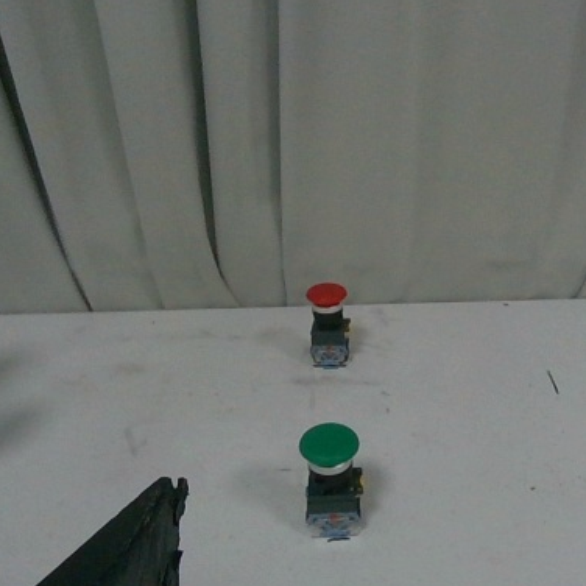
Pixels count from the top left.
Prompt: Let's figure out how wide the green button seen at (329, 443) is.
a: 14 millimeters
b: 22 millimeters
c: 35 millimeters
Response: c

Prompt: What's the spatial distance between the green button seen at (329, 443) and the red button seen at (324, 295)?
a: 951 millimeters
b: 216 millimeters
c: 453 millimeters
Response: b

